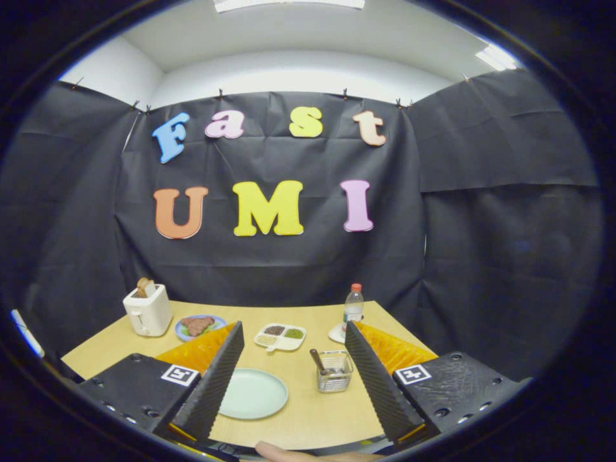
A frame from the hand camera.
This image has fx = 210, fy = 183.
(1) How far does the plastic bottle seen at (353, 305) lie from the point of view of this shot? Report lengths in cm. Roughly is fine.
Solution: The plastic bottle seen at (353, 305) appears at a camera distance of 58 cm.
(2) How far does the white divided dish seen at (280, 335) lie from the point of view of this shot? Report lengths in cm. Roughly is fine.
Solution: The white divided dish seen at (280, 335) appears at a camera distance of 60 cm.
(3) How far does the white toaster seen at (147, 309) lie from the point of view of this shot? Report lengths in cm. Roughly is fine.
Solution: The white toaster seen at (147, 309) appears at a camera distance of 44 cm.
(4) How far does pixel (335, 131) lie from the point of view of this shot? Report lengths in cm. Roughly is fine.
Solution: Pixel (335, 131) appears at a camera distance of 108 cm.
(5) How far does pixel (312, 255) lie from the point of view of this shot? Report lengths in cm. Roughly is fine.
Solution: Pixel (312, 255) appears at a camera distance of 104 cm.
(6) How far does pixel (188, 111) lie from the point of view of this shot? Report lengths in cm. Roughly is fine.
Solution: Pixel (188, 111) appears at a camera distance of 92 cm.
